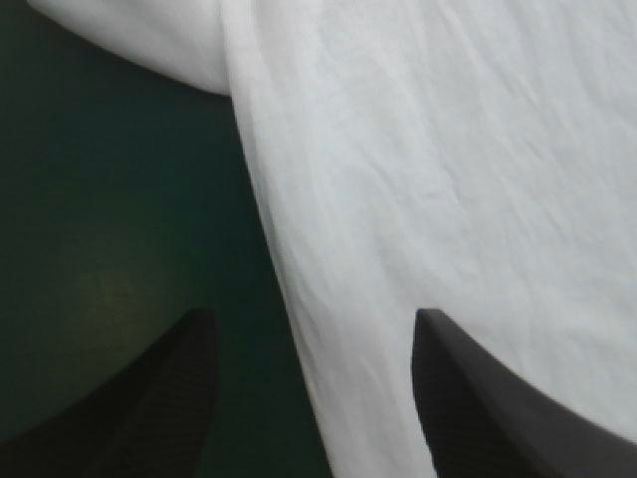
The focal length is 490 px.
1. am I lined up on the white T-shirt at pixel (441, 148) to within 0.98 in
no
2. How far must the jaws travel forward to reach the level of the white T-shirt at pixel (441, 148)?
~0.06 m
